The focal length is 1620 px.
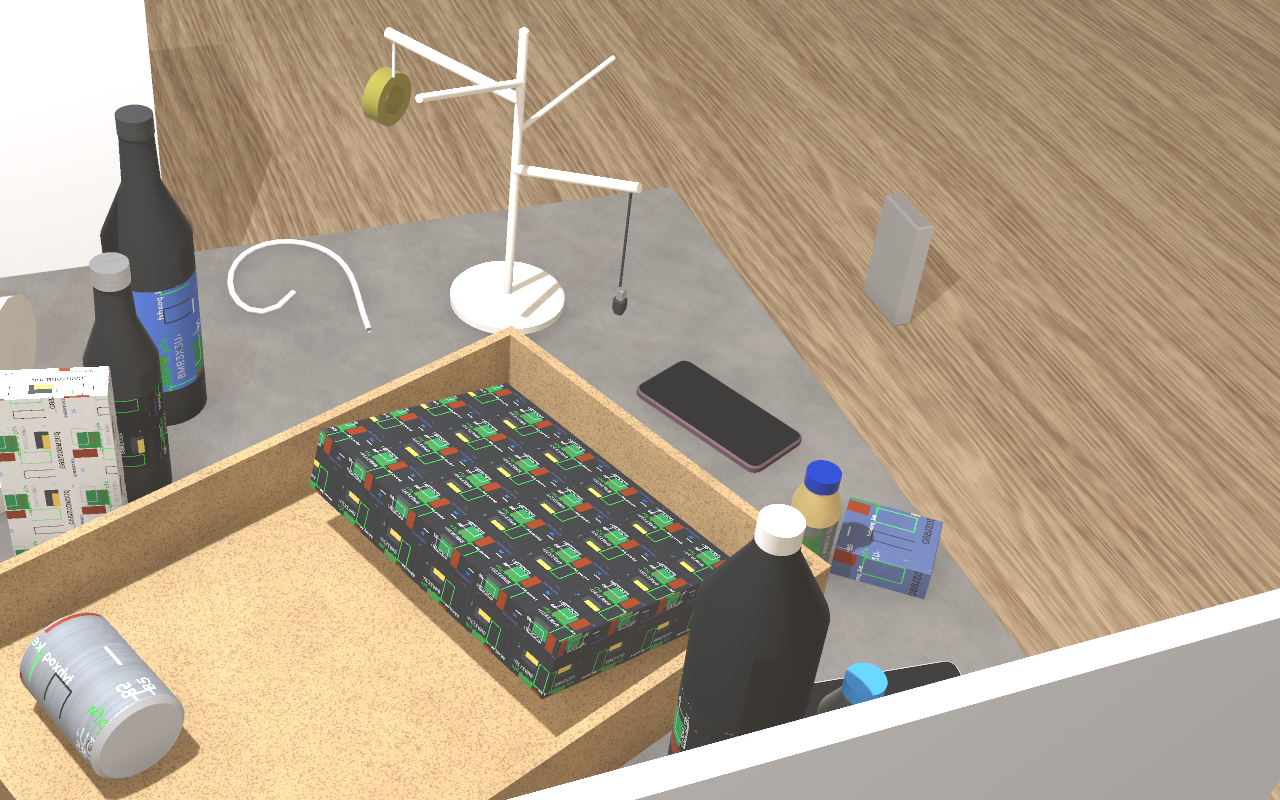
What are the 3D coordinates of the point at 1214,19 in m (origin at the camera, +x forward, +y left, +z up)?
(4.412, -1.568, 1.039)

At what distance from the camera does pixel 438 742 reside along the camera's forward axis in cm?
122.4

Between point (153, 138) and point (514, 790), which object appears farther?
point (153, 138)

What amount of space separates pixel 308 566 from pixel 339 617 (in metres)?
0.064

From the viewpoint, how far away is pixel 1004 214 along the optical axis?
350.8cm

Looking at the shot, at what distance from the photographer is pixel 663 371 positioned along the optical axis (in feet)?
5.233

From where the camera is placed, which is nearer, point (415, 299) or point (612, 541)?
point (612, 541)

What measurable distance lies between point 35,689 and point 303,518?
0.289 meters

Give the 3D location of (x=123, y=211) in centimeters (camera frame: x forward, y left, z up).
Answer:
(134.3, 42.9, 15.7)

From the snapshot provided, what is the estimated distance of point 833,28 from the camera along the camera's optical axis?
162.47 inches

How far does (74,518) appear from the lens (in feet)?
4.301

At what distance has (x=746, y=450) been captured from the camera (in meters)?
1.515

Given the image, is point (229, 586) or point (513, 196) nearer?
point (229, 586)

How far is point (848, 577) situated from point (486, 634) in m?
0.347

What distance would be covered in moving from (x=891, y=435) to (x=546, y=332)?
4.478 ft

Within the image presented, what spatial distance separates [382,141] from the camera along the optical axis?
3.477 m

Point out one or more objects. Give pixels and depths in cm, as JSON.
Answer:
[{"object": "phone", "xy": [719, 416], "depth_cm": 155.0}, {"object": "bottle", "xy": [752, 638], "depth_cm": 101.3}]

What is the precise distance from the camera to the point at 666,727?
124.9cm
